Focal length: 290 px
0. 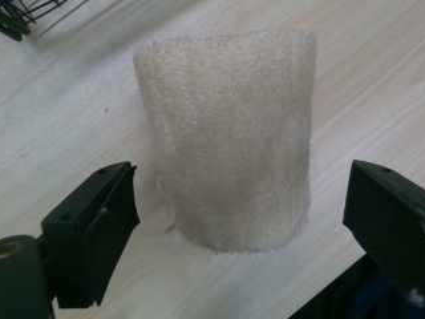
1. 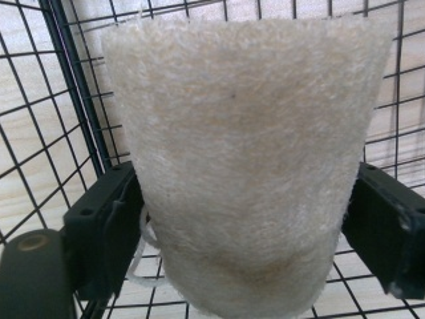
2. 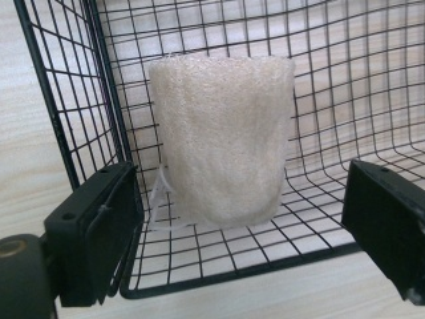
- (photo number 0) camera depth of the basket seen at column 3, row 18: 0.099 m
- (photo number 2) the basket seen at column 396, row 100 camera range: 0.195 m
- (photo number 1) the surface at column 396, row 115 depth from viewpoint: 0.119 m
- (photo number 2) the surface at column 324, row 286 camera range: 0.217 m
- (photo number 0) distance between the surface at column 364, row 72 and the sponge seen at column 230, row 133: 0.114 m
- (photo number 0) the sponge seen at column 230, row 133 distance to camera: 0.088 m
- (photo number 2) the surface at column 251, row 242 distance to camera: 0.200 m
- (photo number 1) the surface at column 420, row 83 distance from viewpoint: 0.115 m
